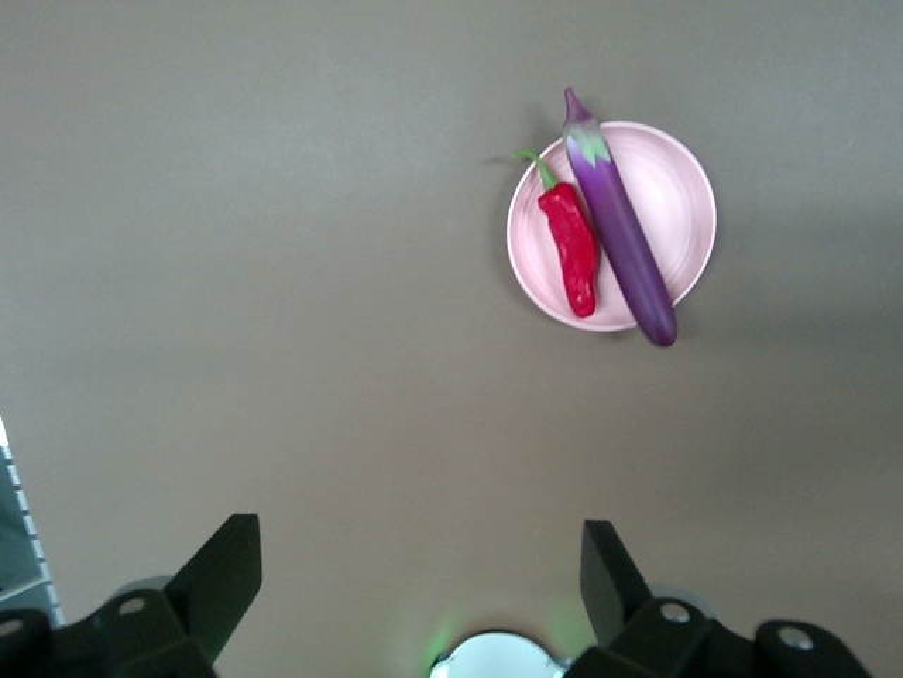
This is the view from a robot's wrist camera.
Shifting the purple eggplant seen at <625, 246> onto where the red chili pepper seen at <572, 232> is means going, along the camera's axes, 46 mm to the left, 16 mm up and 17 mm forward.
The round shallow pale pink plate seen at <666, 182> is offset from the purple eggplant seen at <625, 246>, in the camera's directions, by 49 mm to the right, 67 mm up and 27 mm forward.
